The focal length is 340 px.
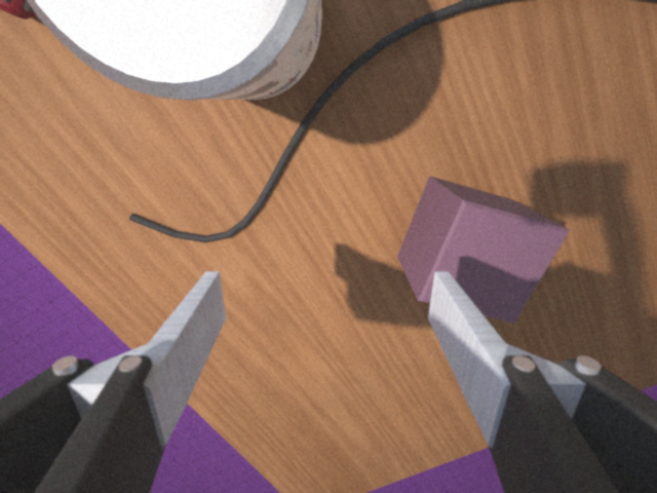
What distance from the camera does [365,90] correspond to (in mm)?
186

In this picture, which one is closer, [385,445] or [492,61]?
[492,61]

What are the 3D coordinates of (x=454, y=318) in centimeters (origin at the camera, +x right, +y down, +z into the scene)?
(4.0, 2.3, 10.6)

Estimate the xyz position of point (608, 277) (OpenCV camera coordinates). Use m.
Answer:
(0.197, 0.022, 0.237)

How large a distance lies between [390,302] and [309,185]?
102mm

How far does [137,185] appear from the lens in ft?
0.67

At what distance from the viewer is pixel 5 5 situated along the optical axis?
0.502ft

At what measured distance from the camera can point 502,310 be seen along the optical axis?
0.18m

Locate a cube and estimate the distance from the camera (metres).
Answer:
[478,247], 0.164 metres

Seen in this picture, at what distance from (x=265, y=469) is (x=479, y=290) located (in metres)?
0.27

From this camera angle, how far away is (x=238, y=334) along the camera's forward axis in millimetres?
251

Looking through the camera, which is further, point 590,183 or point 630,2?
point 590,183

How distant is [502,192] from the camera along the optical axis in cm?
21.1

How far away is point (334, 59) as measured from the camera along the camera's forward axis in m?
0.18

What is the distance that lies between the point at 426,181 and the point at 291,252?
0.320 ft

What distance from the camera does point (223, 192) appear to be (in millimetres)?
208

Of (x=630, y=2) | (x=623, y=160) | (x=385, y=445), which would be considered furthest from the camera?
(x=385, y=445)

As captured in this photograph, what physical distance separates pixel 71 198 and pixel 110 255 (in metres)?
0.04
